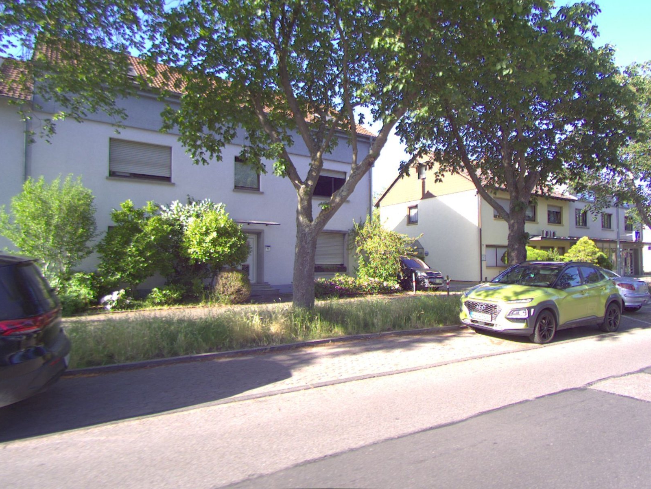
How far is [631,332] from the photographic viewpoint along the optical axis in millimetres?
8190

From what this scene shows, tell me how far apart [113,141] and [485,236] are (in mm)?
21151

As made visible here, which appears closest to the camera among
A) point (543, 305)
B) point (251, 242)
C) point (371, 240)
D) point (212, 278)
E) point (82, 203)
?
point (543, 305)

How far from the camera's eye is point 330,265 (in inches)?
737

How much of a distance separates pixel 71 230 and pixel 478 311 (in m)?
11.0

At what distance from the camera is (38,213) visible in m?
10.9

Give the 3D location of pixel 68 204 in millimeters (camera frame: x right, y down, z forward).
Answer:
(-7296, -1091, 11474)

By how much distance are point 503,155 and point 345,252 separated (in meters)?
8.66

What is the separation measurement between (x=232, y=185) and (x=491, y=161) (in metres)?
10.3

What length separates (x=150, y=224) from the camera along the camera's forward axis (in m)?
12.7

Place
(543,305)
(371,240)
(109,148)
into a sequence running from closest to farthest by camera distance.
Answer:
(543,305)
(109,148)
(371,240)

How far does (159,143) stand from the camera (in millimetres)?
15019

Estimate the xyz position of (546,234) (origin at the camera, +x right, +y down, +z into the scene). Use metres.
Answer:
(15.11, -0.65, 27.27)

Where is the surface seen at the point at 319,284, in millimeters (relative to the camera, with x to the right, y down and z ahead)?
(-246, 1564, 16236)

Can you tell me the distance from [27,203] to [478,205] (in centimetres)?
2264

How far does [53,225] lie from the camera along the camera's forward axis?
11.1 metres

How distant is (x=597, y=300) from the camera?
8909 millimetres

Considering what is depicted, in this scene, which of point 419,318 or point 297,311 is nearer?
point 297,311

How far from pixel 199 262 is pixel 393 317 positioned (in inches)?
322

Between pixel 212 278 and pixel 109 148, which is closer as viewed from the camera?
pixel 109 148

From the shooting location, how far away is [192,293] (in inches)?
536

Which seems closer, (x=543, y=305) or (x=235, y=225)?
(x=543, y=305)

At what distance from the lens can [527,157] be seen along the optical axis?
1360 cm
